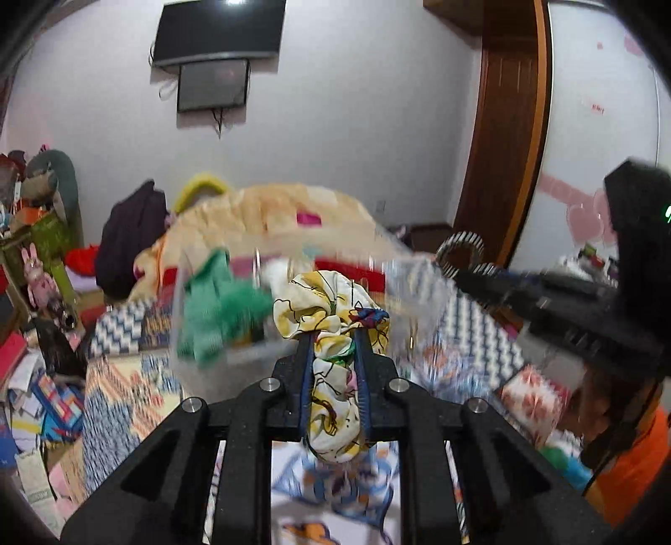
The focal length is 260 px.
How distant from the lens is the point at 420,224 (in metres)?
2.29

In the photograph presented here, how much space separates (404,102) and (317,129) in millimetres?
724

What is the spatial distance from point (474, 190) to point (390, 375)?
2434 millimetres

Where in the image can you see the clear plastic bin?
(235, 356)

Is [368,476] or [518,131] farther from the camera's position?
[518,131]

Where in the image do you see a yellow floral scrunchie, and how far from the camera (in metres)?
[331, 319], 0.120 metres

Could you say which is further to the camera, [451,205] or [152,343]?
[451,205]

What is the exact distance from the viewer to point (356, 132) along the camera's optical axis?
157.5 cm

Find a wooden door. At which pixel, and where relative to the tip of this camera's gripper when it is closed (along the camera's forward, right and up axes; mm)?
[503,126], offset (1411, 1380, 1224)

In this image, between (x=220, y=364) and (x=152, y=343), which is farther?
(x=152, y=343)

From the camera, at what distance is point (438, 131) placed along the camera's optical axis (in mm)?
1814

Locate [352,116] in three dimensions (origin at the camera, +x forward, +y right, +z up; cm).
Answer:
(150.0, 11.1, 103.1)

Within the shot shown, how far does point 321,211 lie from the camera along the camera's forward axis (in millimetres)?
861

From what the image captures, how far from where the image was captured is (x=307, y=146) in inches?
59.26

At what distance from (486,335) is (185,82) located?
1.61 meters

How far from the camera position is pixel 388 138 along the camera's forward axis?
1.69 m

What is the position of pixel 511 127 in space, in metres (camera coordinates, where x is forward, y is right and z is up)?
(1.471, 1.409, 1.152)

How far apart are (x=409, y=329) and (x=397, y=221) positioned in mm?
2027

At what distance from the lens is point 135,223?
2.091 feet

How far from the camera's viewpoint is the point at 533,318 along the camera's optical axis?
0.10m
